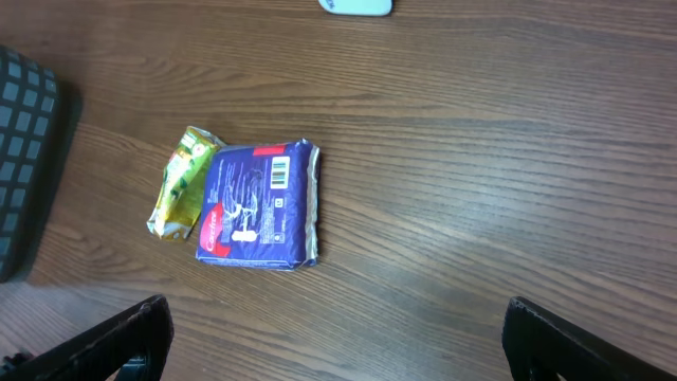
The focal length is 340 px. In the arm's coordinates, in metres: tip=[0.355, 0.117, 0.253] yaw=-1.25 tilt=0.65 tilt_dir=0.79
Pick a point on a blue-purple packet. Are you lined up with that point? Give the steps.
Blue-purple packet: pixel (259, 204)
Going straight down, the gripper lands at: (421, 259)
Offset right in the image: about -0.150 m
Offset up in the image: about 0.052 m
Image right, in the arm's axes = (cos(yaw), sin(yaw)) = (cos(-1.25), sin(-1.25)) = (0.315, -0.949)
Image up, in the arm's axes = (-sin(yaw), cos(yaw)) = (0.949, 0.315)
Move = offset right * image right + offset up * image up = -0.150 * (0.315, -0.949) + 0.052 * (0.949, 0.315) = (0.002, 0.159) m
New position = tip + move = (0.355, 0.117) + (0.002, 0.159) = (0.357, 0.276) m
Distance to move = sqrt(0.002^2 + 0.159^2) = 0.159 m
Lined up (within 0.02 m)? 0.159 >= 0.02, so no
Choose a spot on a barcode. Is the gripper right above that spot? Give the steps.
Barcode: pixel (280, 162)
Going straight down, the gripper lands at: (421, 259)
Offset right in the image: about -0.129 m
Offset up in the image: about 0.094 m
Image right, in the arm's axes = (cos(yaw), sin(yaw)) = (cos(-1.25), sin(-1.25)) = (0.315, -0.949)
Image up, in the arm's axes = (-sin(yaw), cos(yaw)) = (0.949, 0.315)
Move = offset right * image right + offset up * image up = -0.129 * (0.315, -0.949) + 0.094 * (0.949, 0.315) = (0.049, 0.152) m
New position = tip + move = (0.355, 0.117) + (0.049, 0.152) = (0.404, 0.269) m
Distance to move = sqrt(0.049^2 + 0.152^2) = 0.160 m
Lined up (within 0.02 m)? 0.160 >= 0.02, so no
